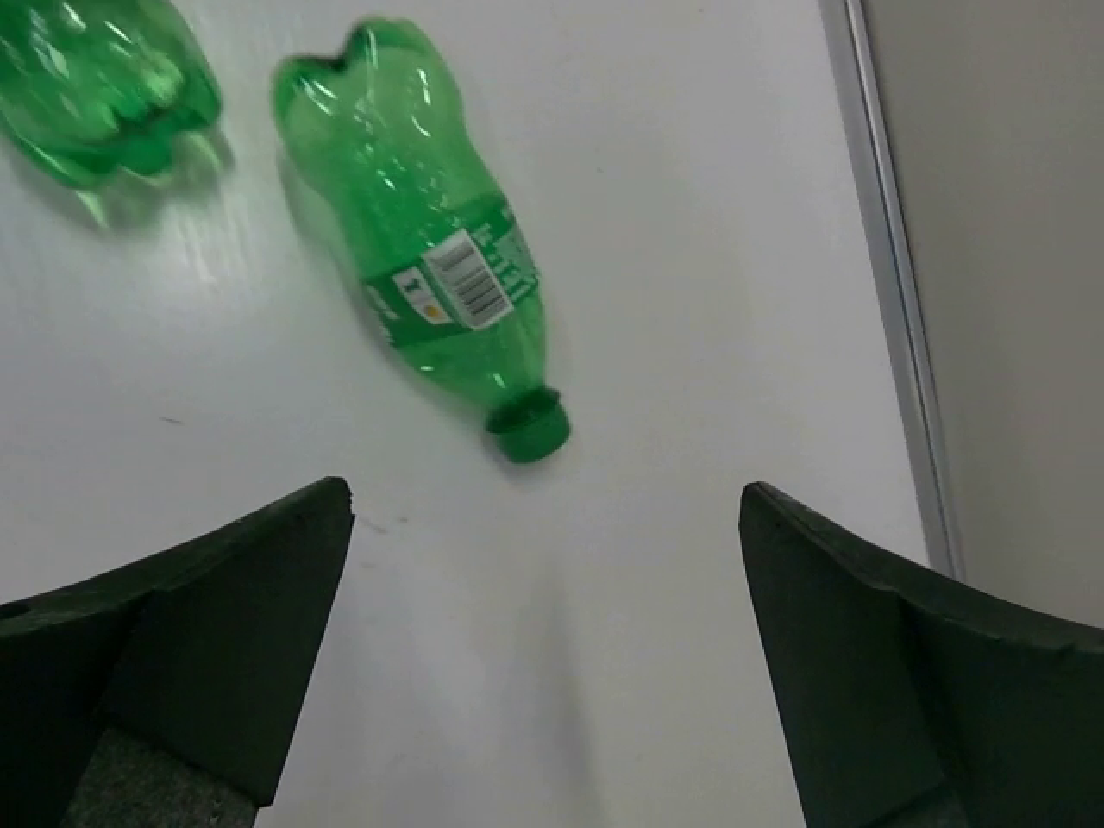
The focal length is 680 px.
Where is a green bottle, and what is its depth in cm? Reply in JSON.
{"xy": [370, 119], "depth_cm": 20.9}
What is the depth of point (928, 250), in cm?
40.1
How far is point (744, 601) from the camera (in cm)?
34.1
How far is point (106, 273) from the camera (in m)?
0.227
